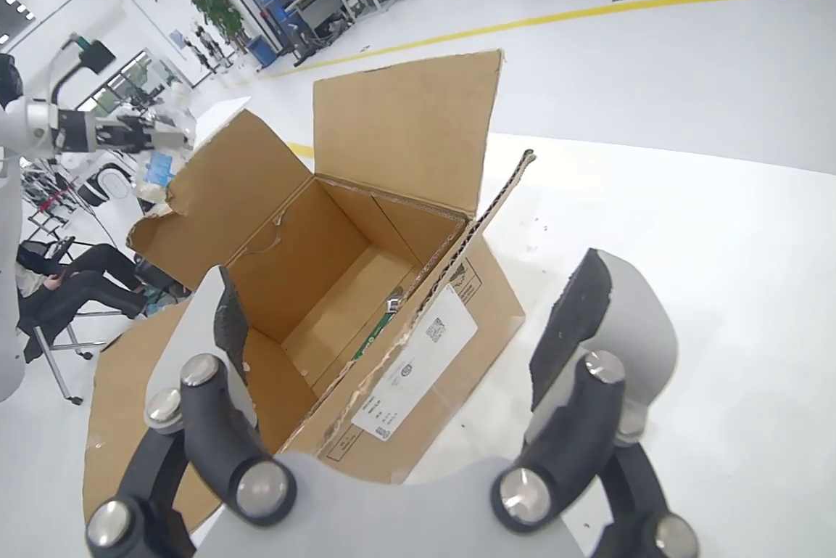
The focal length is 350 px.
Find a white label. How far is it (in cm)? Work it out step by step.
Position in the image: (445, 327)
Endpoints: (364, 430), (463, 305)
Apparent size = √((463 - 364)² + (430 - 305)²) = 159 px
True size ≈ 13.1 cm
Depth = focal length · true size / apparent size = 350 · 13.1 / 159 = 28.8 cm
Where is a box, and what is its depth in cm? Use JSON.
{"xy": [316, 250], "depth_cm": 54.5}
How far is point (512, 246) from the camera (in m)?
0.44
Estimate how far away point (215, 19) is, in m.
5.68
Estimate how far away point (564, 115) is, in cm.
148.4
